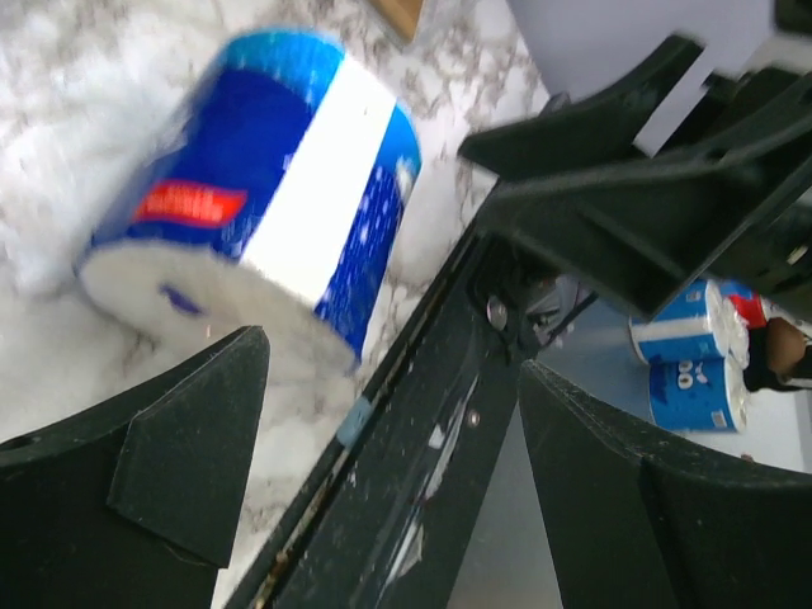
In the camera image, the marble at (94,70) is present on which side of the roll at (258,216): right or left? left
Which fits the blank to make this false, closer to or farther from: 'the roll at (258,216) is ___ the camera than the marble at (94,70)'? farther from
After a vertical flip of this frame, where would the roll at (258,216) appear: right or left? left
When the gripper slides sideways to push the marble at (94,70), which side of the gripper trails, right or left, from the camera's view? right
